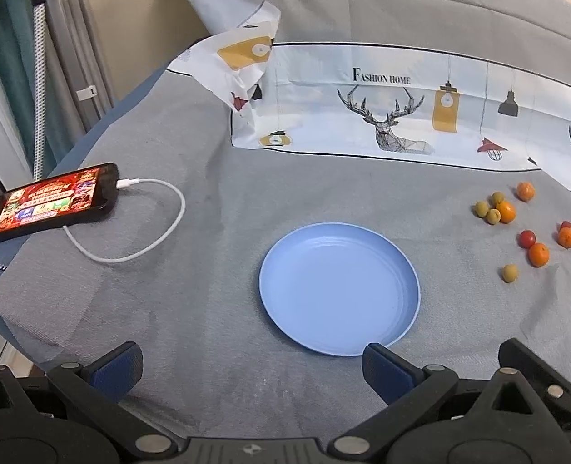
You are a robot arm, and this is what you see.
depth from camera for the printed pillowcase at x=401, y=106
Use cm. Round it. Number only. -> 67
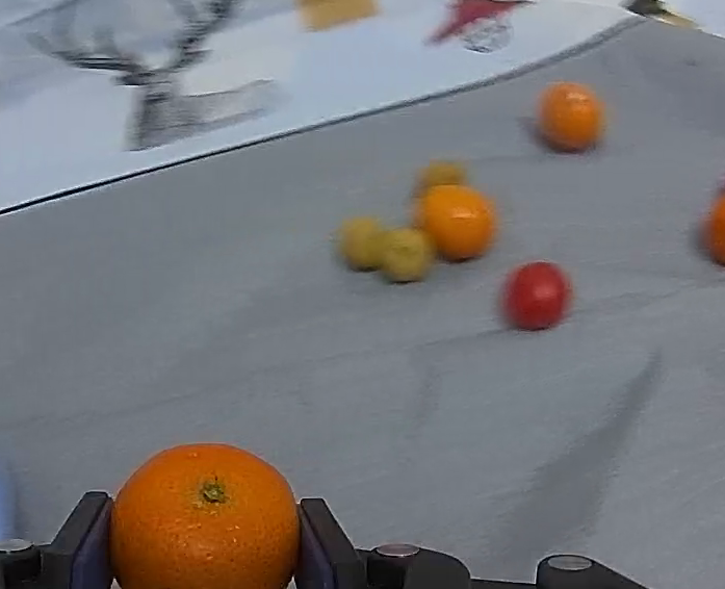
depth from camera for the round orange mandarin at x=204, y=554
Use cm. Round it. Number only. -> 12
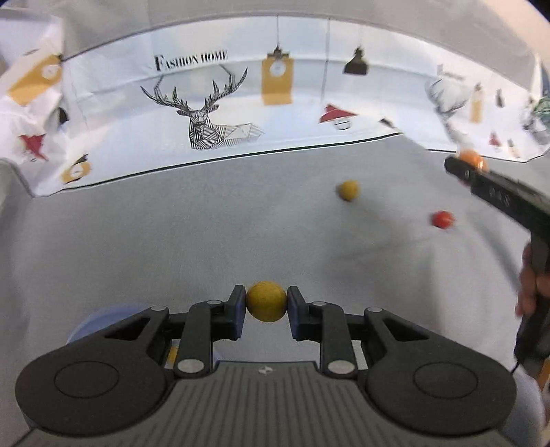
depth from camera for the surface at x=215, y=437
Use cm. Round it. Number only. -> 4
